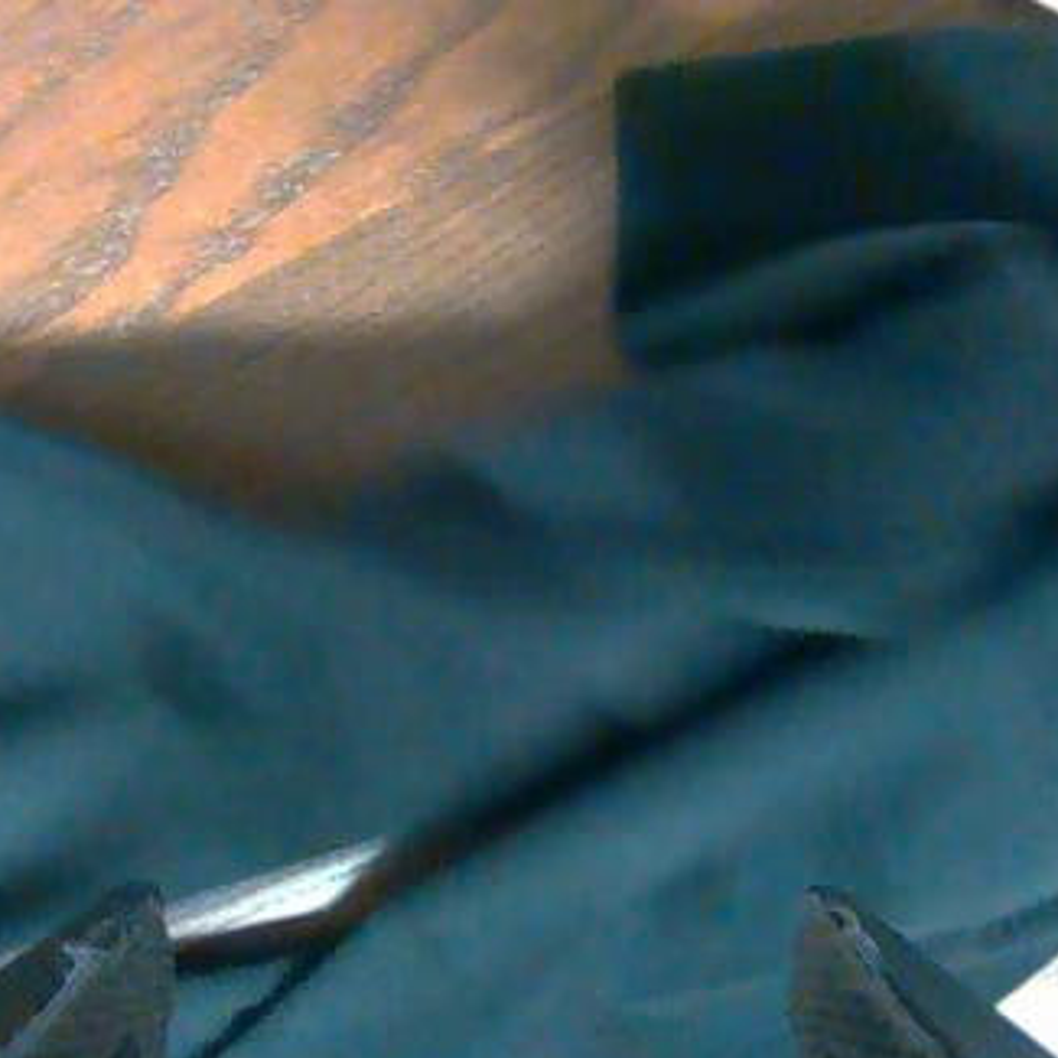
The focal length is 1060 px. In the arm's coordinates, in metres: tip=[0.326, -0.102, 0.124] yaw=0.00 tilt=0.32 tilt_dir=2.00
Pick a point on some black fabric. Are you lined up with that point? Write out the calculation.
Black fabric: at (877, 574)
Spot straight below the gripper: (569, 663)
Gap right in the image ~ 0.061 m
Gap up in the image ~ 0.020 m
Image right, in the arm's axes = (cos(yaw), sin(yaw)) = (cos(0.00), sin(0.00)) = (1.000, 0.000)
Image up, in the arm's axes = (-sin(yaw), cos(yaw)) = (0.000, 1.000)
Move = gap right * image right + gap up * image up = 0.061 * (1.000, 0.000) + 0.020 * (0.000, 1.000) = (0.061, 0.020) m
Target = tip + move = (0.326, -0.102) + (0.061, 0.020) = (0.387, -0.082) m
Distance to move = sqrt(0.061**2 + 0.020**2) = 0.064 m
Lined up (within 0.02 m)? 0.064 >= 0.02, so no
